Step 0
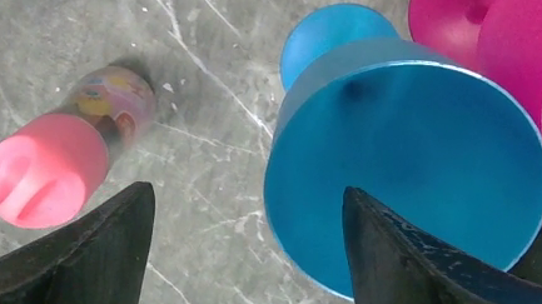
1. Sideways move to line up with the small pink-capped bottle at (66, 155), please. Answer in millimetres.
75 to the left
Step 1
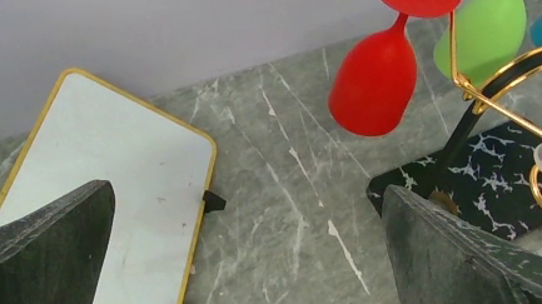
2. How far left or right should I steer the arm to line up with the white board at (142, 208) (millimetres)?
126 to the left
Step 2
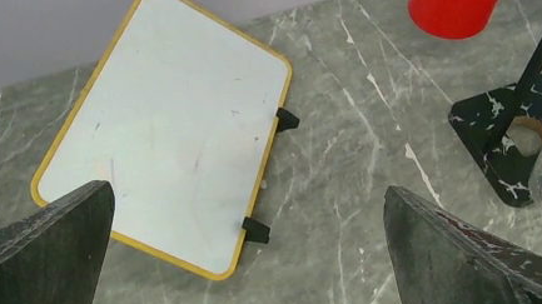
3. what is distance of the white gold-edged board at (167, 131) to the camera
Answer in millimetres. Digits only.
518
